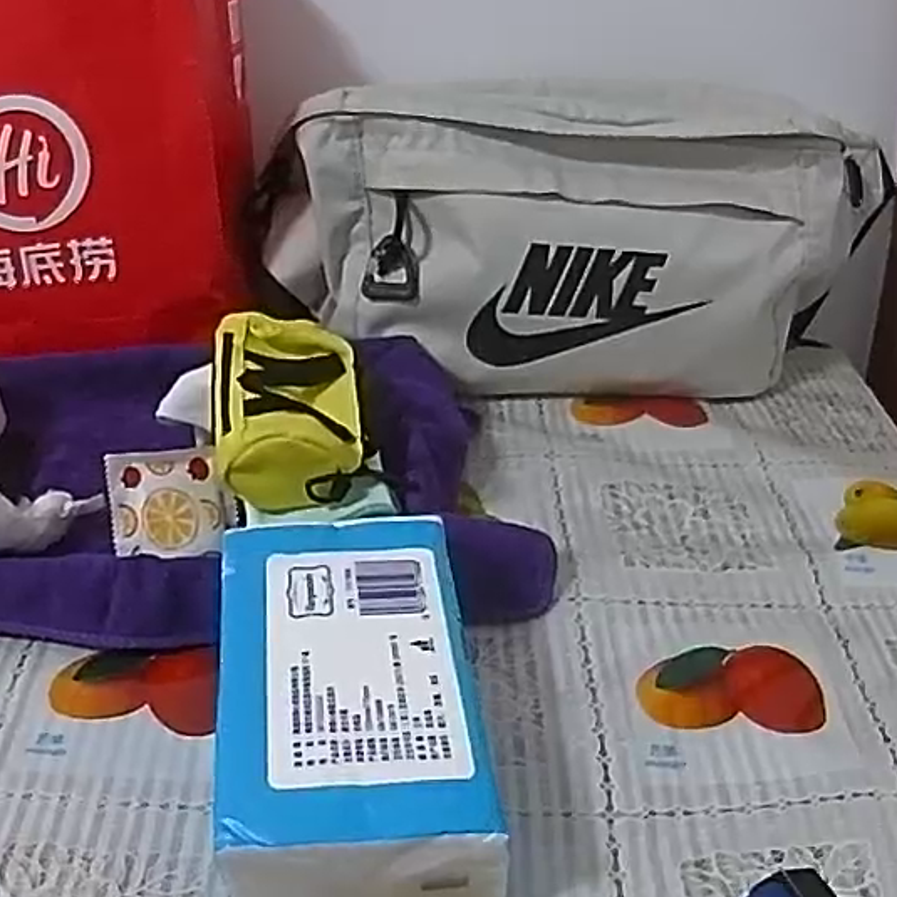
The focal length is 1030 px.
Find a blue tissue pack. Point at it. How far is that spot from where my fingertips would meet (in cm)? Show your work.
Where the fingertips would meet: pixel (311, 859), depth ~ 12.9 cm
Blue tissue pack: pixel (359, 808), depth ~ 30.4 cm
Ahead = object depth - fingertip depth = 30.4 - 12.9 = 17.5 cm
Right of the fingertips ~ 1.6 cm
Down from the fingertips ~ 3.4 cm
Total distance = sqrt(ahead**2 + right**2 + down**2) = sqrt(17.5**2 + 1.6**2 + 3.4**2) = 17.9 cm
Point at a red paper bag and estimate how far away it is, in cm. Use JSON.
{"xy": [42, 119], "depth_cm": 53.4}
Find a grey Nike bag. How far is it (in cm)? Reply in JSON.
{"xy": [564, 240], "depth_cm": 54.8}
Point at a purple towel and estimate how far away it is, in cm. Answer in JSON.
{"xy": [79, 408], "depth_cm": 61.2}
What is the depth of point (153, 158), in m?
0.55
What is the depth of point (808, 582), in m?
0.46
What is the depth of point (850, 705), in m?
0.39
